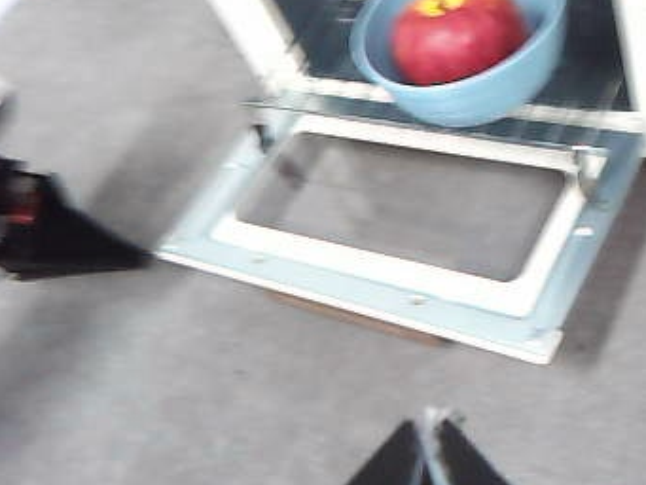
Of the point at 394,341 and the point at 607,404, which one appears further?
the point at 394,341

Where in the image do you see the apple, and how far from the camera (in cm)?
(457, 29), 44.6 cm

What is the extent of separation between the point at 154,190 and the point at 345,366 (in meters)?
0.264

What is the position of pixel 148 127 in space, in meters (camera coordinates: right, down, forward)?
(-0.148, -0.098, 0.768)

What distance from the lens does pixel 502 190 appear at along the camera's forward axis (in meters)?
0.563

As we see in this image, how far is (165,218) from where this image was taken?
0.682m

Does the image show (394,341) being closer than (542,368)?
No

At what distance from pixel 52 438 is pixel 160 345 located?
3.53 inches

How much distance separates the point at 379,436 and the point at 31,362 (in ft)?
0.933

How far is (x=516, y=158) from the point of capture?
52.3 cm

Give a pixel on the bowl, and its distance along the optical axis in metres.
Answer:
[527,59], 0.430 metres

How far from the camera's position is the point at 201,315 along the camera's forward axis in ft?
1.976

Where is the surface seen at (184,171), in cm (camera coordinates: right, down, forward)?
(-11.0, -5.7, 71.1)

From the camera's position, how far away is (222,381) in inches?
21.95

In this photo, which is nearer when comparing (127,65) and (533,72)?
(533,72)

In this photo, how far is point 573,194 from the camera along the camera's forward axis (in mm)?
498

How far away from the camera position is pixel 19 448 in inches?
23.31

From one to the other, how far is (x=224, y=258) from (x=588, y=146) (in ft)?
0.785

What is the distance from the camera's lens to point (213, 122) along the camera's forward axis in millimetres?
738
